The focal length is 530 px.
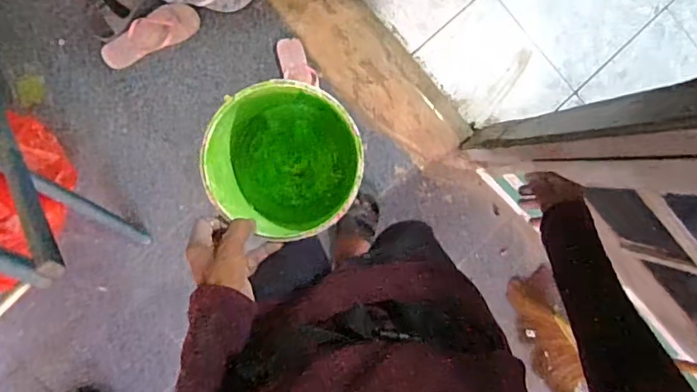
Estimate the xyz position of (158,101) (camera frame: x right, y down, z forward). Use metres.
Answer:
(-0.503, -0.256, 1.444)

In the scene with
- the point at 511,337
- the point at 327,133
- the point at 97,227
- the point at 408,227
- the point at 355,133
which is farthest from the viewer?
the point at 511,337

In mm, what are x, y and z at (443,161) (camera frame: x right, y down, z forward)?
(272, -98, 1460)

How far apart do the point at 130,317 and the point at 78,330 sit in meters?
0.137

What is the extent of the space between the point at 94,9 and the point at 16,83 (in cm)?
28.0

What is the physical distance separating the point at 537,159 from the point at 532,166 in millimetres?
23

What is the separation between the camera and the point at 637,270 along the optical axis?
1.042m

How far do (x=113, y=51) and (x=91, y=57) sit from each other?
0.196ft

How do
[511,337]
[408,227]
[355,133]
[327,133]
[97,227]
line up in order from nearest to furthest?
1. [355,133]
2. [327,133]
3. [408,227]
4. [97,227]
5. [511,337]

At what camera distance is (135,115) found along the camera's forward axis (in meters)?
1.444

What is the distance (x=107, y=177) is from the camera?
1455 mm

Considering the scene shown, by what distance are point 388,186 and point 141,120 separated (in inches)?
26.94

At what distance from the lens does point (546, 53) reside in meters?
1.480

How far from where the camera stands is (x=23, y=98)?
1.437m

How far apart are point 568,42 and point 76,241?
1471mm

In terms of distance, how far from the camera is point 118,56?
4.634ft

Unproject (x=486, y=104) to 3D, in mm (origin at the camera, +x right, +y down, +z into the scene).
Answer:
(405, -267, 1488)

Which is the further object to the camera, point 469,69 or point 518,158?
point 469,69

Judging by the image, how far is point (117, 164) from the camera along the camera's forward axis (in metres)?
1.460

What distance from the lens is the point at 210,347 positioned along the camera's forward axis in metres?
0.529

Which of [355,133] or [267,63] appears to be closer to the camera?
[355,133]

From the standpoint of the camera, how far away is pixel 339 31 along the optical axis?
1.439 m
